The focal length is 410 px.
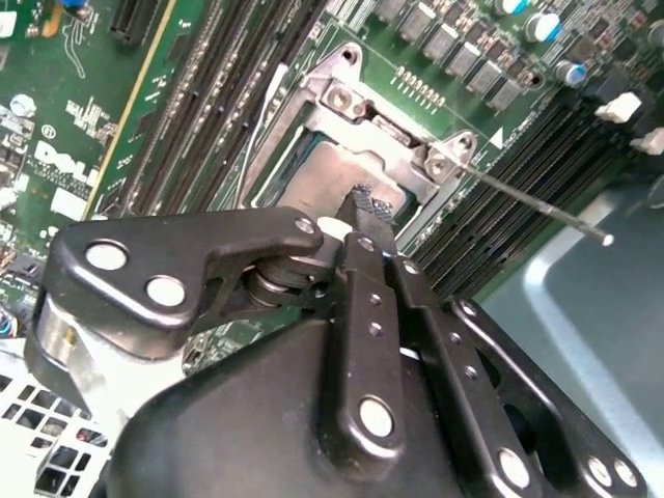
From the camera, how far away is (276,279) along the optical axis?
0.355ft

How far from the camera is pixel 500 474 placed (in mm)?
62

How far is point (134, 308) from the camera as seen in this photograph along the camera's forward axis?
0.208 feet

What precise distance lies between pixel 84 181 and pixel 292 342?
14.1 centimetres

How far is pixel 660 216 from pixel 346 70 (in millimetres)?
127

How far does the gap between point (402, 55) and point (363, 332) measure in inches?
4.30

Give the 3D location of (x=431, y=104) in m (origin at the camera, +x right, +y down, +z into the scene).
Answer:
(0.038, -0.054, 0.154)

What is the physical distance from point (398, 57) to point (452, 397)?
11.8 cm

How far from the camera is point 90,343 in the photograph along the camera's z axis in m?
0.066

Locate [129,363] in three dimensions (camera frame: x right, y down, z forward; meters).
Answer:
(-0.033, 0.019, 0.067)

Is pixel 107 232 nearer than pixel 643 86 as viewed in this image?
Yes

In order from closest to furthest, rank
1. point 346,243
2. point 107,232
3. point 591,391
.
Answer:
point 107,232, point 346,243, point 591,391

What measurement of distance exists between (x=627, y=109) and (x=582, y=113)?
0.013 metres

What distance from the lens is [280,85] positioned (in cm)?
15.0

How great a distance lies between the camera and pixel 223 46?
0.463 feet

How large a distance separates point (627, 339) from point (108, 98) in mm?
205

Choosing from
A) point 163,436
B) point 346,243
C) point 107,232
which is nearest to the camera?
point 163,436

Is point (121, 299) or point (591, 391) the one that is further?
point (591, 391)

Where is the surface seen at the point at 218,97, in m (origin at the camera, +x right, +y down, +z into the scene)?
(-0.041, -0.055, 0.150)

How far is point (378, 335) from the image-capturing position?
0.269 feet

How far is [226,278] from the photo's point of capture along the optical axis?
9.5 cm

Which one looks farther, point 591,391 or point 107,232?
point 591,391

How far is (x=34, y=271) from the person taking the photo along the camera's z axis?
18.8 cm
